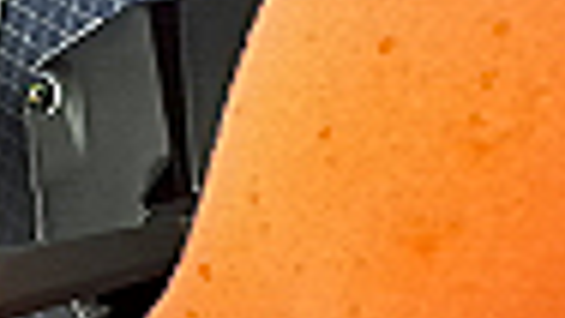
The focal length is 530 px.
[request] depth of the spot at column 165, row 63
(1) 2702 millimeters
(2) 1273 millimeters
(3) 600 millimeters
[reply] 3
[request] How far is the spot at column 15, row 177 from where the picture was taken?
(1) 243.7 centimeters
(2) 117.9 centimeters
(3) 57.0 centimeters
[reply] 2
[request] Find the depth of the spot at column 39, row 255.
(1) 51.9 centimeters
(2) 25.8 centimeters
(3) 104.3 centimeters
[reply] 2
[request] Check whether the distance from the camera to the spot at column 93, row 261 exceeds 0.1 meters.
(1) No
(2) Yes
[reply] 2
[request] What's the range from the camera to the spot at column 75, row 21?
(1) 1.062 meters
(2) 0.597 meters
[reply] 1
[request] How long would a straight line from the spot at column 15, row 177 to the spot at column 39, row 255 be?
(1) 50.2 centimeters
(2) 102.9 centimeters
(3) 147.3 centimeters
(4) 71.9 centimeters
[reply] 2
